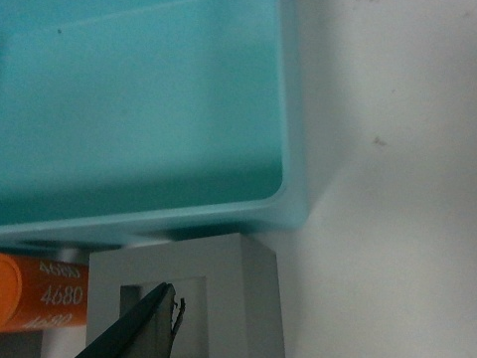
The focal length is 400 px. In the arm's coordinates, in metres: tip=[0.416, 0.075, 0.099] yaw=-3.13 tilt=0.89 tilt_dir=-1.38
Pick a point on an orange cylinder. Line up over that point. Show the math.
Orange cylinder: pixel (18, 292)
Going straight down, the gripper lands at: (354, 320)
Offset right in the picture ≈ -0.186 m
Offset up in the picture ≈ 0.010 m
Picture right, in the arm's axes = (cos(yaw), sin(yaw)) = (cos(-3.13), sin(-3.13)) = (-1.000, -0.012)
Picture up, in the arm's axes = (-sin(yaw), cos(yaw)) = (0.012, -1.000)
Move = offset right × picture right + offset up × picture up = -0.186 × (-1.000, -0.012) + 0.010 × (0.012, -1.000) = (0.186, -0.008) m
Target = tip + move = (0.416, 0.075) + (0.186, -0.008) = (0.602, 0.067) m
Length of the move = √(0.186² + (-0.008)²) = 0.186 m
Lined up already (within 0.02 m)? 0.186 ≥ 0.02, so no
